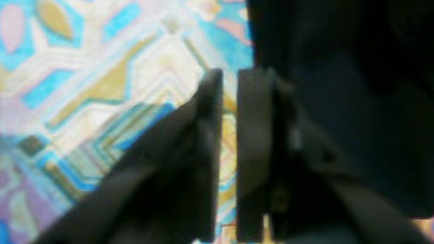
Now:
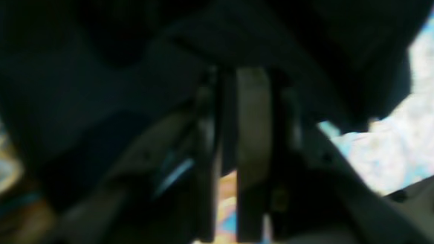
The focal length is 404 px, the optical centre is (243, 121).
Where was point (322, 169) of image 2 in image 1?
on the gripper
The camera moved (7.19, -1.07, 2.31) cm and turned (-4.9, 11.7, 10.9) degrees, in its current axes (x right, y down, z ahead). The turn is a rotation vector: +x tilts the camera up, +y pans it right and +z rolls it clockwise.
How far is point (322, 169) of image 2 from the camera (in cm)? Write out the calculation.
Same point in image 1: it moves with the camera, so can't triangulate
Depth ≈ 8.2 cm
